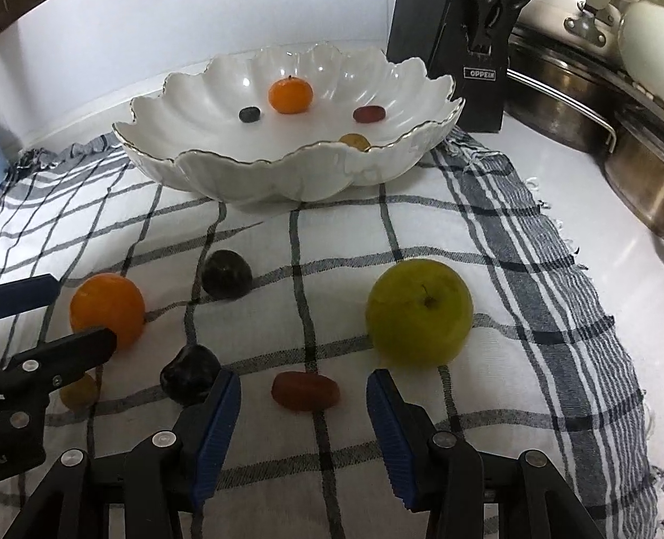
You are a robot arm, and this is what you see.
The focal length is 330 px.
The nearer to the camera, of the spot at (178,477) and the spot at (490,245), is the spot at (178,477).
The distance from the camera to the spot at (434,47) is 0.252m.
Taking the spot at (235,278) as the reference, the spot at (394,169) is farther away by 0.028m.
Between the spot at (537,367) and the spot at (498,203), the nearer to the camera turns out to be the spot at (537,367).
